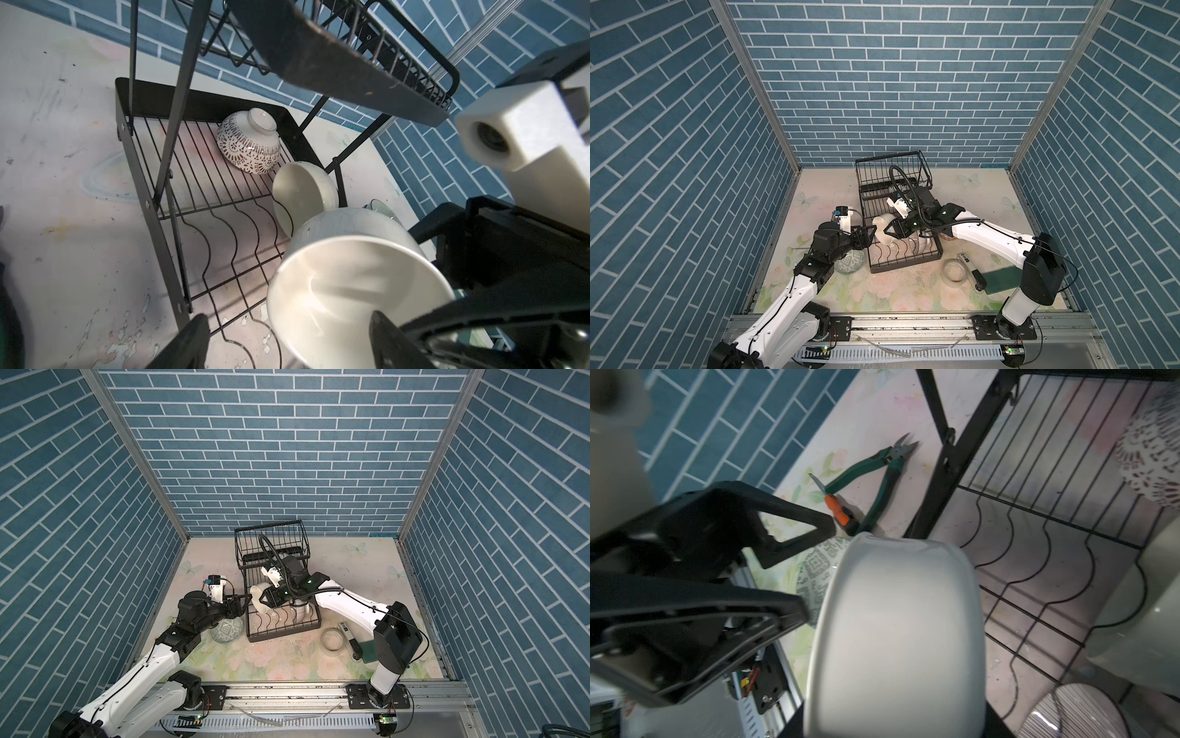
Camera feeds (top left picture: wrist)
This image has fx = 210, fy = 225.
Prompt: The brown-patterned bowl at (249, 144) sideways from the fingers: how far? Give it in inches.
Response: 2.1 to the left

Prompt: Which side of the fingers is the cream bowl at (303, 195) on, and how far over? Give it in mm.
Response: 27 to the right

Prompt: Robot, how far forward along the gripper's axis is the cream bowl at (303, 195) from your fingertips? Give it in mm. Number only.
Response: 216

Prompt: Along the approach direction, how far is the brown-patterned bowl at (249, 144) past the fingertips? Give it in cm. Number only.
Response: 25.7

